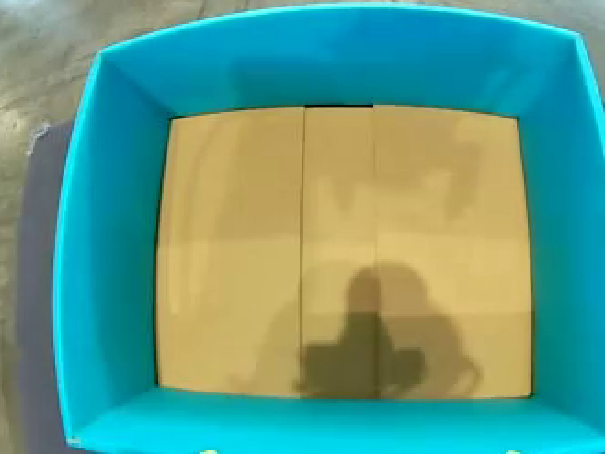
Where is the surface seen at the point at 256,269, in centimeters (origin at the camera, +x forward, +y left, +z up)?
(34.7, 4.1, -3.7)

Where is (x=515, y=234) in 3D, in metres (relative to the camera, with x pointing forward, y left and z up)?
(0.320, -0.194, 0.000)

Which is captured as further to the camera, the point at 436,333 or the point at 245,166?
the point at 245,166

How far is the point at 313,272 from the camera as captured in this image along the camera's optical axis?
13.36 inches

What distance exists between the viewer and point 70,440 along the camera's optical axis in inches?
8.04

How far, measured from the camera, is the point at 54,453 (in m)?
0.35

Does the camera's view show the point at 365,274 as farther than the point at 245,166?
No

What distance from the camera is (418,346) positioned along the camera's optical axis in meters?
0.31

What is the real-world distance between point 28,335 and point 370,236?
0.42 meters

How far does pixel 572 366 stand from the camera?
222 mm

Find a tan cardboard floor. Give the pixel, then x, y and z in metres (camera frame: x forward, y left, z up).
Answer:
[350, 249], at (0.339, -0.042, -0.019)

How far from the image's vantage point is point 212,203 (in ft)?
1.21

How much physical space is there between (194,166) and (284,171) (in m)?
0.09

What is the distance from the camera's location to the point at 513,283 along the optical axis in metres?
0.31

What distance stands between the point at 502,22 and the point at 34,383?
588mm

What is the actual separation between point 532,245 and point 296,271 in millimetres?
217

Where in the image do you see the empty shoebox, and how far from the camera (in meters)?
(111, 230), 0.296 meters

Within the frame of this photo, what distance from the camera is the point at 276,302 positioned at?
339mm

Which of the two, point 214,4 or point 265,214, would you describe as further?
point 214,4
